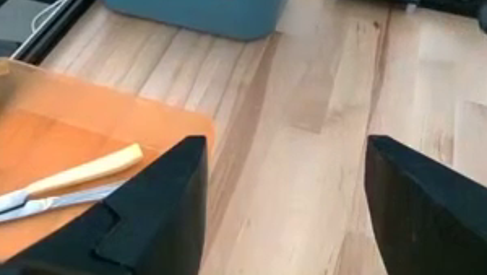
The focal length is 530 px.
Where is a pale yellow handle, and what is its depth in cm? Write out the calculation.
Position in the image: (112, 163)
Opposite edges: (29, 195), (142, 151)
Apparent size = sqrt((142 - 29)^2 + (195 - 151)^2) = 121 px
Real size ≈ 11.1 cm
Depth = focal length * real size / apparent size = 530 * 11.1 / 121 = 48.6 cm
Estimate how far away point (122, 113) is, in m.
0.523
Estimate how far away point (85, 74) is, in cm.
61.9
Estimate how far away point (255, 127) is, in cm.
57.0
